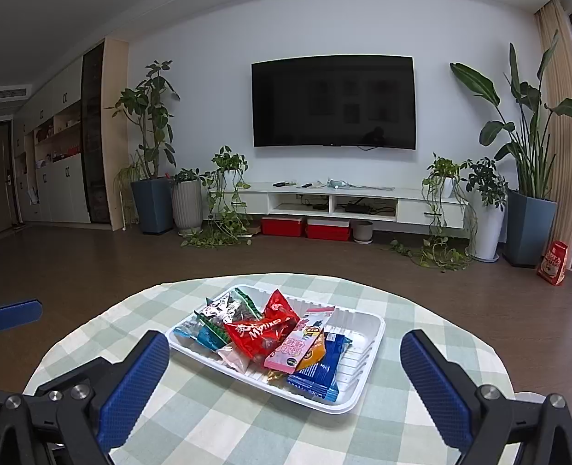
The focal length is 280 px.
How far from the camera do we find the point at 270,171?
8.089 ft

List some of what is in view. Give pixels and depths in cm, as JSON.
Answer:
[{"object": "blue packet", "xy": [322, 367], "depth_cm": 28.4}, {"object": "TV", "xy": [334, 103], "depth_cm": 208.2}, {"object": "low cabinet", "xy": [352, 204], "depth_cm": 224.9}, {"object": "red packet", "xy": [265, 328], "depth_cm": 33.4}]

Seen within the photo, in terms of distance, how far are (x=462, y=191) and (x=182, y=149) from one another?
256.8 cm

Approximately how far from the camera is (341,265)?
1.89 metres

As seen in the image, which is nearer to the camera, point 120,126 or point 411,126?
point 411,126

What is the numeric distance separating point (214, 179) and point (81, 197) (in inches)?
81.71

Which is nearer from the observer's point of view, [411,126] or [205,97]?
[411,126]

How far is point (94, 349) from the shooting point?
362mm

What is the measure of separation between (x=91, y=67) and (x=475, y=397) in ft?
12.70

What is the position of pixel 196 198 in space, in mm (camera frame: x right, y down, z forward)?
(-800, -312, 2433)

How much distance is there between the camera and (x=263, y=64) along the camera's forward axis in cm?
213.6

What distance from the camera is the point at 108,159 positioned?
2612 mm

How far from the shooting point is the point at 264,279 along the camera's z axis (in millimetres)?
585

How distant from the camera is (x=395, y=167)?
2170 mm

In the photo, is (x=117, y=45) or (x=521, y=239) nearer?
(x=521, y=239)

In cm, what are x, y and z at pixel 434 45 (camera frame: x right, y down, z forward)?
(122.4, -157.6, 172.1)

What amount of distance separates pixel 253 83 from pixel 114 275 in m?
1.93

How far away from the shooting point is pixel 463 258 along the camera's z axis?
1899 millimetres
